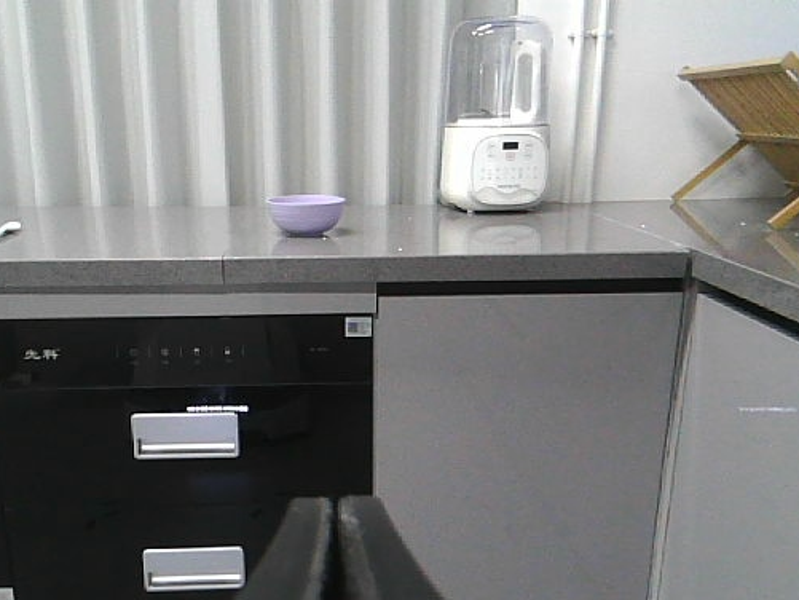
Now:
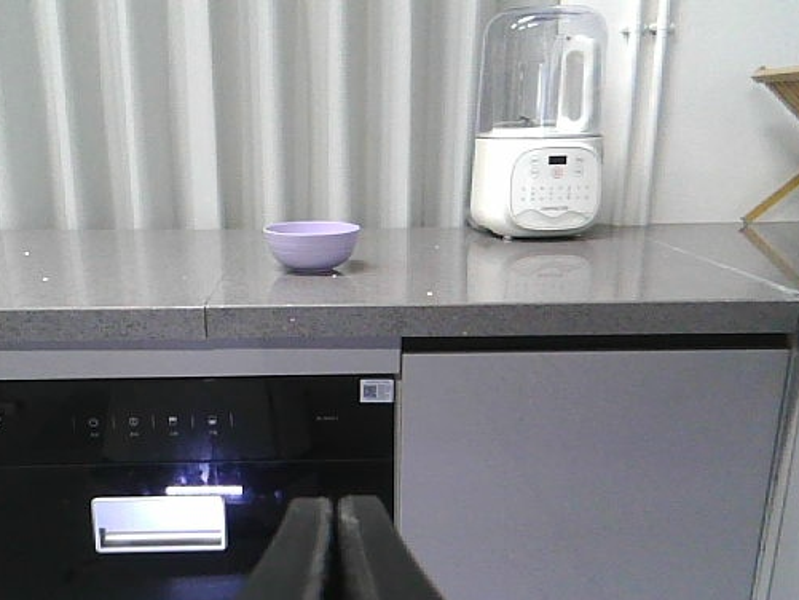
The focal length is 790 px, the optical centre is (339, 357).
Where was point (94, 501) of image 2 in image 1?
[133, 417]
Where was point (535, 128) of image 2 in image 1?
[493, 119]
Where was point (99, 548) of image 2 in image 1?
[137, 455]
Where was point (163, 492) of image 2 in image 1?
[188, 409]
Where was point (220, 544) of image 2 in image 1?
[234, 452]
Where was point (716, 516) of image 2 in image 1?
[629, 427]
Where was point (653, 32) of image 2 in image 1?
[594, 37]
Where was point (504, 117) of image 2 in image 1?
[468, 109]
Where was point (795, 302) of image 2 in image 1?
[683, 253]
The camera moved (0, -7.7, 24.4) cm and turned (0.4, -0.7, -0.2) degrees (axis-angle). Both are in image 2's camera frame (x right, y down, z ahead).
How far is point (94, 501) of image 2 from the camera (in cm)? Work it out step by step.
In image 1: (133, 417)
Lens distortion: small
Without the rotation = (133, 417) rotated by (-0.4, 0.7, 0.2) degrees = (143, 422)
Shift in y = 422 - 501 = -79 px
Pixels from centre = 422 - 357 = 65 px
Depth = (focal length · move down - pixels from centre · move ahead) / shift = (790 · (-7.7) - 65 · 24.4) / (-79) = (-6083 - 1586) / (-79) = -7669 / (-79) = 97.1 cm
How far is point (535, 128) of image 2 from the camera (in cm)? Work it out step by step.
In image 1: (493, 119)
Lens distortion: small
Without the rotation = (493, 119) rotated by (-0.4, 0.7, 0.2) degrees = (504, 125)
Shift in x = 504 - 535 = -31 px
Pixels from centre = 504 - 339 = 165 px
Depth = (focal length · move right - pixels from centre · move ahead) / shift = (790 · 0 - 165 · 24.4) / (-31) = (0 - 4026) / (-31) = -4026 / (-31) = 129.9 cm
